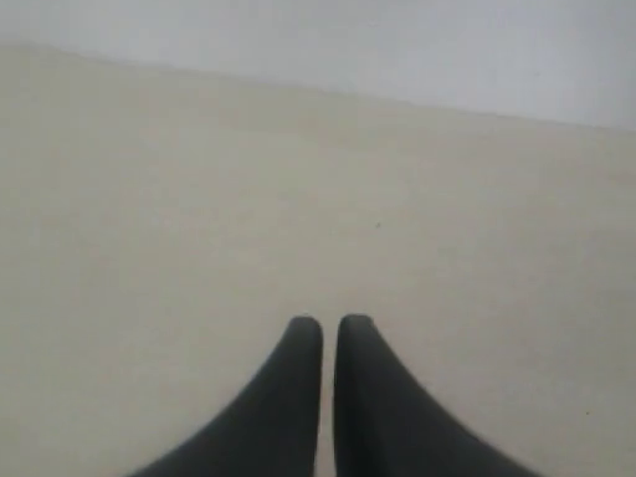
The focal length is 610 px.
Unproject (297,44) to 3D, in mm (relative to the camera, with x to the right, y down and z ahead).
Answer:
(-21, -198, 618)

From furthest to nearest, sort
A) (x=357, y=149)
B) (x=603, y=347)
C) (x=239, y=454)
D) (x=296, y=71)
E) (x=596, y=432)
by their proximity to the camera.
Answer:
1. (x=296, y=71)
2. (x=357, y=149)
3. (x=603, y=347)
4. (x=596, y=432)
5. (x=239, y=454)

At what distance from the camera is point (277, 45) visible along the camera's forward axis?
24.48 inches

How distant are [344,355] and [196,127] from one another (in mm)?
494

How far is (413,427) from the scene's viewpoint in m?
0.074

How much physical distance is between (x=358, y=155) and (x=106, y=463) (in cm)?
33.3

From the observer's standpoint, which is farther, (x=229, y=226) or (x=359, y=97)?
(x=359, y=97)

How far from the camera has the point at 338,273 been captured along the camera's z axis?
415 millimetres

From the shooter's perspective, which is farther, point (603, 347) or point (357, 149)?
point (357, 149)

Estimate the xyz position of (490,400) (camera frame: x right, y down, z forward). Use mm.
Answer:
(95, 89, 340)

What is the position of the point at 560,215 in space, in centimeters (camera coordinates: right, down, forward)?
(19.5, -1.9, 48.8)

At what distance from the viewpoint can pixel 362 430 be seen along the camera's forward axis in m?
0.076

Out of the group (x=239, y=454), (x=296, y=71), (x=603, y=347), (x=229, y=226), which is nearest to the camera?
(x=239, y=454)

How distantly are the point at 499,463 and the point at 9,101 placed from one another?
2.003 feet

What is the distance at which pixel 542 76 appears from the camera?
0.604 metres

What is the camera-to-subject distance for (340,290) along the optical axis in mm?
402

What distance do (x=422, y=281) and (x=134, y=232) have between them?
8.04 inches

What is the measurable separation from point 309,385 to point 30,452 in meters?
0.266

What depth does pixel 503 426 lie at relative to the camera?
327mm

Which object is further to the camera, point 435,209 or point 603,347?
point 435,209

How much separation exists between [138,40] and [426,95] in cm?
30.6

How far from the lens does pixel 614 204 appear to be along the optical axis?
1.660ft

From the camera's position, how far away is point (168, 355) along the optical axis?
352 millimetres
